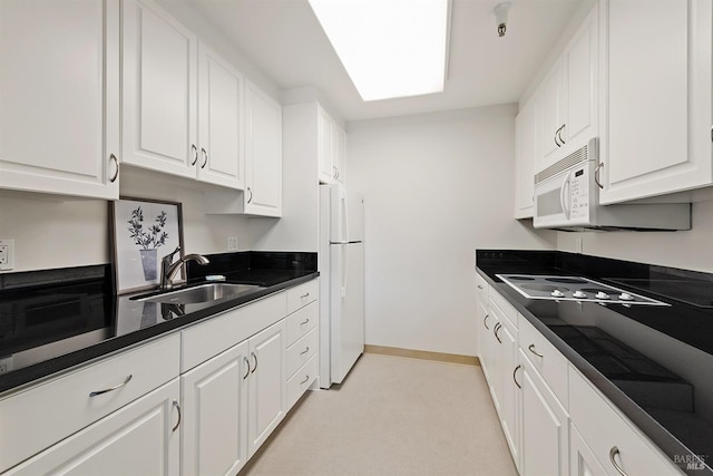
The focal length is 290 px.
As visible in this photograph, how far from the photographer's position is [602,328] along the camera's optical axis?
0.97 meters

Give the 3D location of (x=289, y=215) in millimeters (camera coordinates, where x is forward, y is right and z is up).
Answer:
(2475, -566, 187)

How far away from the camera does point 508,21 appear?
172cm

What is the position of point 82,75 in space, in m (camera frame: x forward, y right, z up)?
(1.09, -1.01, 0.60)

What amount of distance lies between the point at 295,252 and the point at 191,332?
1.35m

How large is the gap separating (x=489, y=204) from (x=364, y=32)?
6.02 ft

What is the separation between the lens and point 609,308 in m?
1.21

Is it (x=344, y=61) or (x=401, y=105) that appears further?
(x=401, y=105)

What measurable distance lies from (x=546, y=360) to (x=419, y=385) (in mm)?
1623

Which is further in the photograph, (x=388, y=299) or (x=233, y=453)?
(x=388, y=299)

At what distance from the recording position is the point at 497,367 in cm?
190

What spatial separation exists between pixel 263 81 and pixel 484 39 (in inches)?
61.9

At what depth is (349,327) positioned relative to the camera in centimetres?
263

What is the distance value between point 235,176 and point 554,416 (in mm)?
2013

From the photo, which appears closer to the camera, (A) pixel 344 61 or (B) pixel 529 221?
(A) pixel 344 61

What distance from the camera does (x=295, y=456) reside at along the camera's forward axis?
1679 mm

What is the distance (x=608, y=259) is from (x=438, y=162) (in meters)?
1.62

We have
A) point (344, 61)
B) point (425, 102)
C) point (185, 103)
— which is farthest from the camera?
point (425, 102)

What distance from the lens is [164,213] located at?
5.95 feet

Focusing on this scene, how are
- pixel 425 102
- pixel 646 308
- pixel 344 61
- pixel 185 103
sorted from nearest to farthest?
pixel 646 308 → pixel 185 103 → pixel 344 61 → pixel 425 102

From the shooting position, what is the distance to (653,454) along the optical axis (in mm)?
542

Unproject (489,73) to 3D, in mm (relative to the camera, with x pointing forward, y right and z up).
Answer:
(2262, 1022, 1265)

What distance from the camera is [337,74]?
88.7 inches
